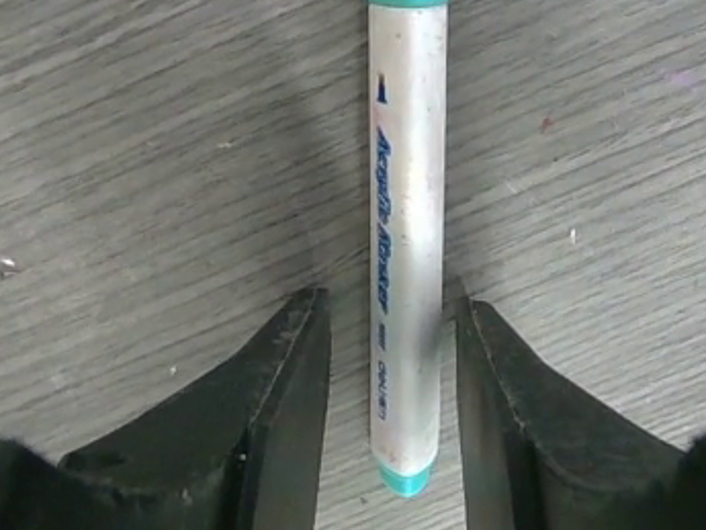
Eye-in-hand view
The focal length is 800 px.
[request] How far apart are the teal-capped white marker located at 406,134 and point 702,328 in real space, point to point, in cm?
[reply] approximately 7.7 cm
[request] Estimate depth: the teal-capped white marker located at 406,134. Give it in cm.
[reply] approximately 12.9 cm
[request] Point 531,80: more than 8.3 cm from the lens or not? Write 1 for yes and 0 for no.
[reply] 1
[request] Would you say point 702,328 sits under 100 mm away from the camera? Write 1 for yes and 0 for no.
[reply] 0
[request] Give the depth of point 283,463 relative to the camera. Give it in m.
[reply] approximately 0.089 m
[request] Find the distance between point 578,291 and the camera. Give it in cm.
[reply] approximately 15.4 cm
